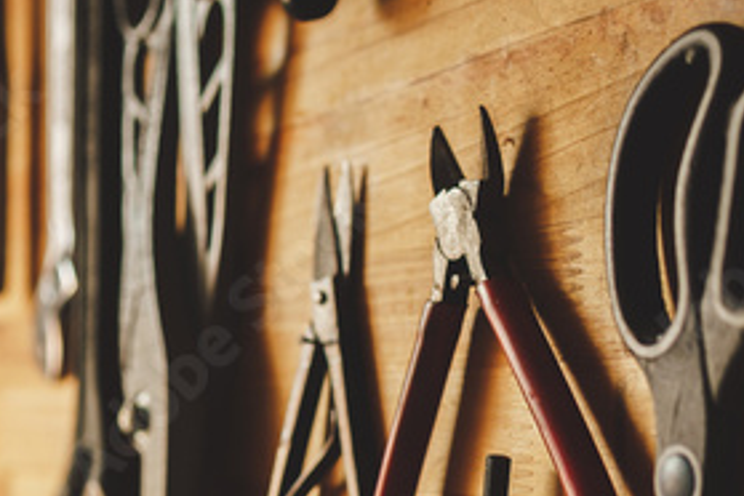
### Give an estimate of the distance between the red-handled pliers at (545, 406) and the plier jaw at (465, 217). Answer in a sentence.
It's about 60 mm.

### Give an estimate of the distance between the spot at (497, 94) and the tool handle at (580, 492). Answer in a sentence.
It's about 121 mm.

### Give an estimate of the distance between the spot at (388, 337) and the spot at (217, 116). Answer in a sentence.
It's about 111 mm.

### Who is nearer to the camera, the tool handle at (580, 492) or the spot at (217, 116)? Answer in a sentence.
That would be the tool handle at (580, 492).

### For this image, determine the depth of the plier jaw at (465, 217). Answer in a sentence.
It's roughly 482 mm from the lens.

